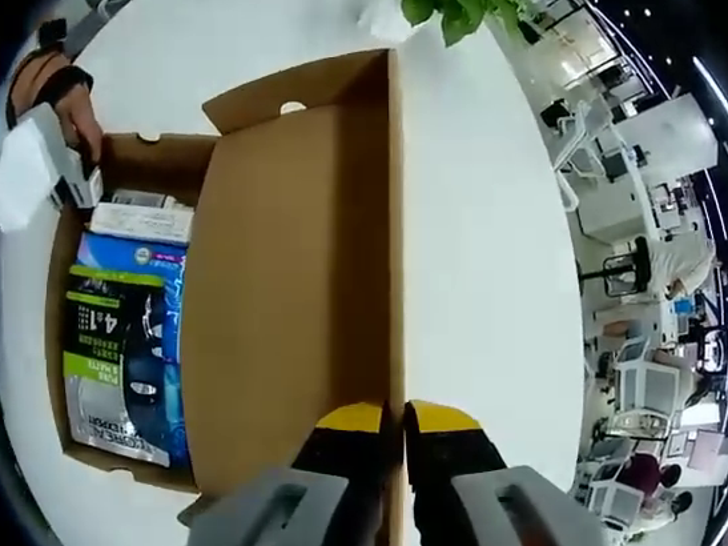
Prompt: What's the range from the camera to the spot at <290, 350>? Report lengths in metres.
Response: 0.146

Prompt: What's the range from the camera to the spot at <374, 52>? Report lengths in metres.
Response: 0.139

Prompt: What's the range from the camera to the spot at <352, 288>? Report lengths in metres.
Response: 0.145

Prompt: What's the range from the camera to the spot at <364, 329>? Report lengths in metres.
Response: 0.140

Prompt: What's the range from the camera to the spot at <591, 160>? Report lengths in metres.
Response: 1.604

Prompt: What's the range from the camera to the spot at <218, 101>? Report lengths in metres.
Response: 0.166

